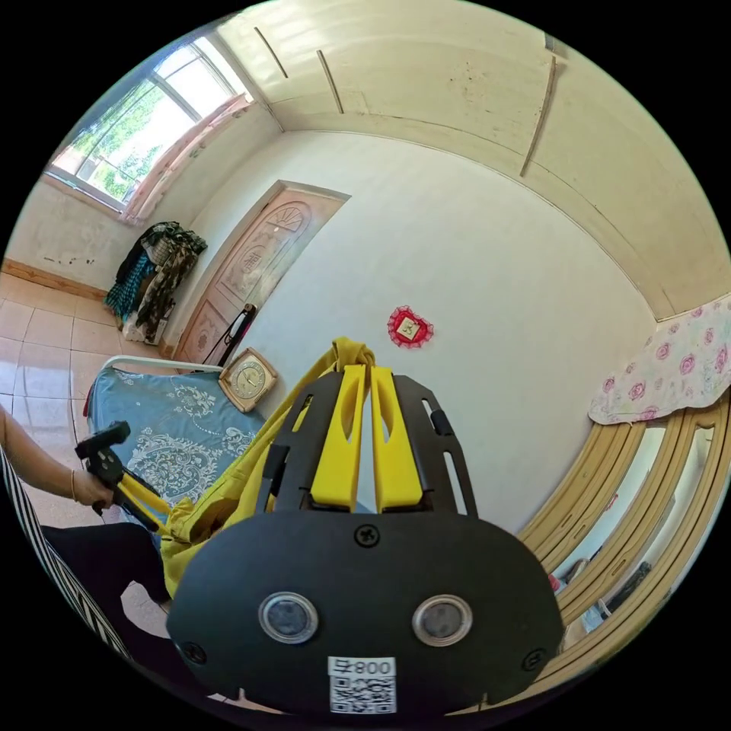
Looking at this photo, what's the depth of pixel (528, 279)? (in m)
It's about 1.41 metres away.
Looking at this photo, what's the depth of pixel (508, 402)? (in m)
It's about 1.38 metres away.
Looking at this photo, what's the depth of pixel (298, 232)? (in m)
It's about 1.95 metres away.
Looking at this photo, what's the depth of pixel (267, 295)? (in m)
It's about 1.91 metres away.
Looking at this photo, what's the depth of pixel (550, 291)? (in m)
It's about 1.36 metres away.
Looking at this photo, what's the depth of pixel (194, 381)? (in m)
It's about 1.30 metres away.
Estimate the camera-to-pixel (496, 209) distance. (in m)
It's 1.51 metres away.
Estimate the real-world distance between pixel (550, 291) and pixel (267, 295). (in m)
Approximately 2.63 metres.
